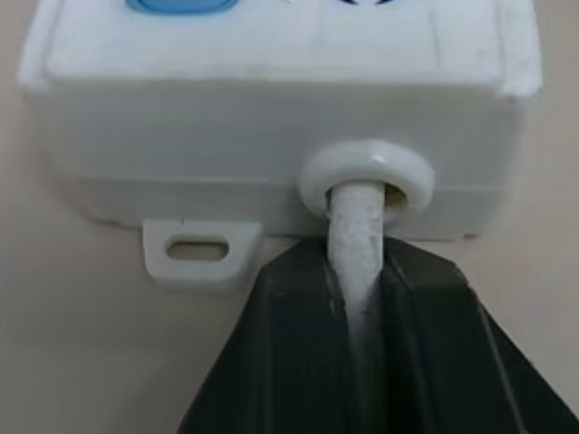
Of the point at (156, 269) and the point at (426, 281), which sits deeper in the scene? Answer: The point at (156, 269).
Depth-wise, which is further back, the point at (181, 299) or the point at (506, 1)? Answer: The point at (181, 299).
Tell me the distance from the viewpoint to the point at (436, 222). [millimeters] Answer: 106 mm.
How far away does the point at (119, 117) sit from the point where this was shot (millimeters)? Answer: 94 mm.
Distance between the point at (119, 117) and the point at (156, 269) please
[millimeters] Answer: 25 mm.
